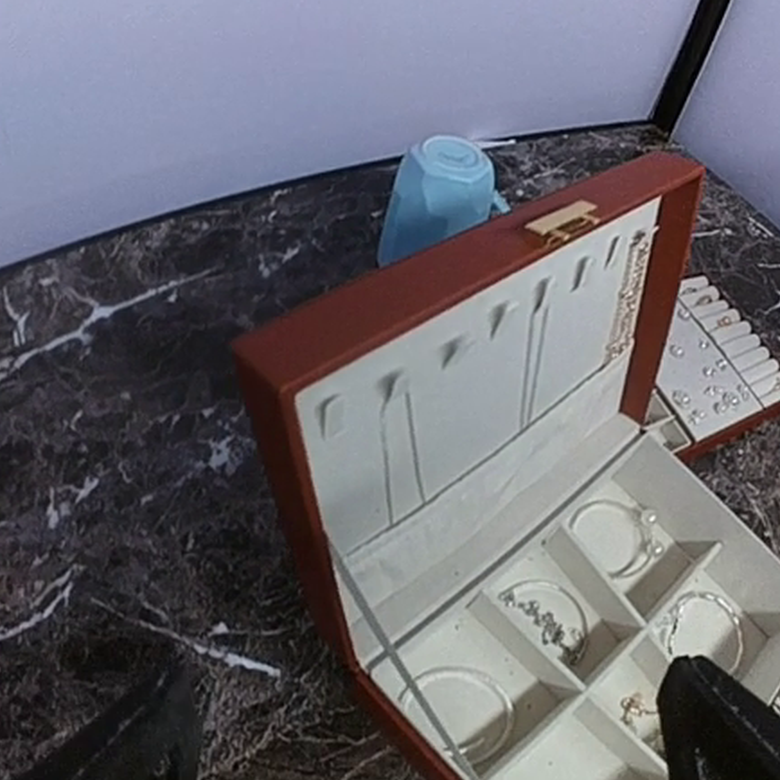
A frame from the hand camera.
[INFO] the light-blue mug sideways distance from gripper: right 1.3 cm
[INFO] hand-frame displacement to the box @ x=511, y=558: right 4.4 cm, down 11.9 cm, forward 17.5 cm
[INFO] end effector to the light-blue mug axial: 37.4 cm
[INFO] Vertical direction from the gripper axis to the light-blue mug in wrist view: up
